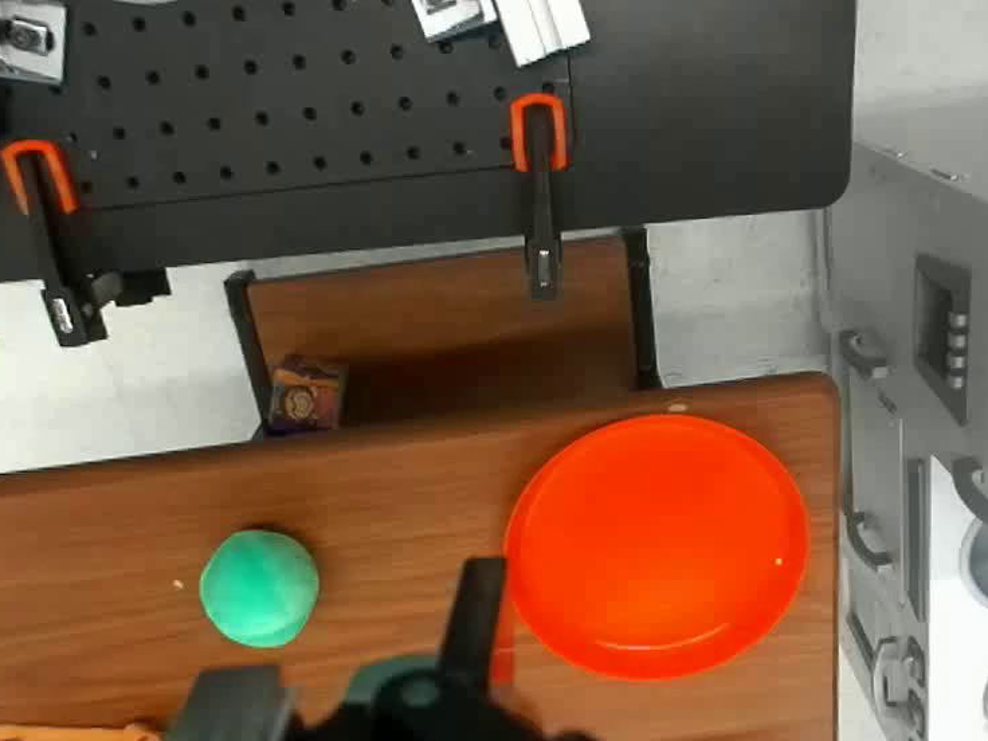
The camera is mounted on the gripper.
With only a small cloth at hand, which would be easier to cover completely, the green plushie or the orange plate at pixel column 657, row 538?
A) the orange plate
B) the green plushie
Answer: B) the green plushie
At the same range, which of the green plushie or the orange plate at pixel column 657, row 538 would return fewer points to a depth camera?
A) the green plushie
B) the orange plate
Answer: A) the green plushie
